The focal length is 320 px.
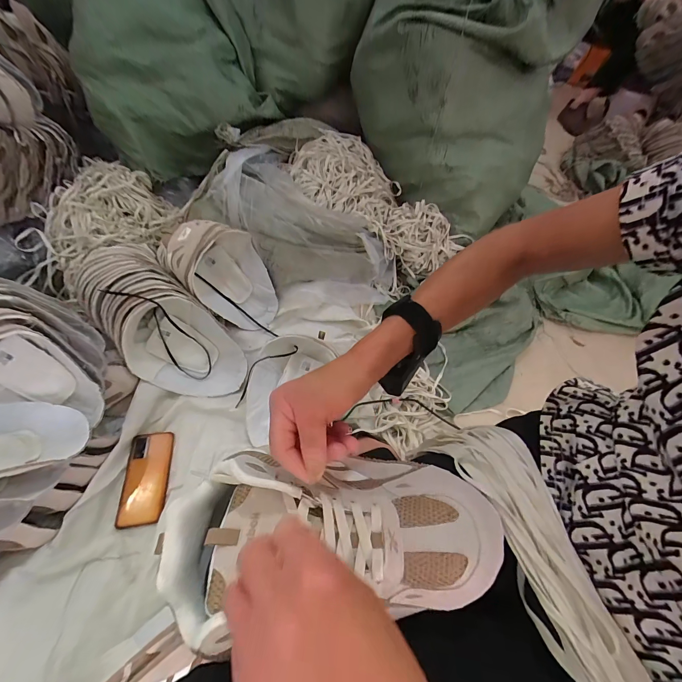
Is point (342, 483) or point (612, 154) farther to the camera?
point (612, 154)

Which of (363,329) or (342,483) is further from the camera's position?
(363,329)

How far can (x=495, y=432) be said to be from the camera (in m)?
0.33

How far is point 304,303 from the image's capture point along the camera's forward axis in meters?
0.84

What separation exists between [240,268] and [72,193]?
0.44 m

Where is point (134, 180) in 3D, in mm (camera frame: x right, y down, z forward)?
(-558, -434, 853)

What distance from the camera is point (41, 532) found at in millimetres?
507

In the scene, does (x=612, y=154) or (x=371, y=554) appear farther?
(x=612, y=154)

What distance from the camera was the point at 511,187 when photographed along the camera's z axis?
952 mm

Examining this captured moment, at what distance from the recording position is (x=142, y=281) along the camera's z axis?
0.65 metres

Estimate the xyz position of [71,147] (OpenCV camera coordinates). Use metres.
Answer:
(-0.729, -0.524, 0.854)

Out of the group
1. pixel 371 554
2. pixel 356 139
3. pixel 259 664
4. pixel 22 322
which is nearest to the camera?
pixel 259 664

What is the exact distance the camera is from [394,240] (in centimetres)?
85.8

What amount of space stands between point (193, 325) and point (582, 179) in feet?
5.07

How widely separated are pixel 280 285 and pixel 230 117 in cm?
56.2

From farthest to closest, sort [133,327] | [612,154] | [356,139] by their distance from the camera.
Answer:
[612,154] → [356,139] → [133,327]

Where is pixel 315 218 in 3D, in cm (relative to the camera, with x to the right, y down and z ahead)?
(-6.2, -29.5, 76.1)

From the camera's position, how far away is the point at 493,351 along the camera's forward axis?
2.635 feet

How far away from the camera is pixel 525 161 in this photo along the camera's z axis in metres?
0.93

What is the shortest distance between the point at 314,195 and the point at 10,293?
2.104 feet

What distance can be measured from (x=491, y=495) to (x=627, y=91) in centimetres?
199.9

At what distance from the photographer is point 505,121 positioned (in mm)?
926

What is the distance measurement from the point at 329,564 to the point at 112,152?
1332 millimetres
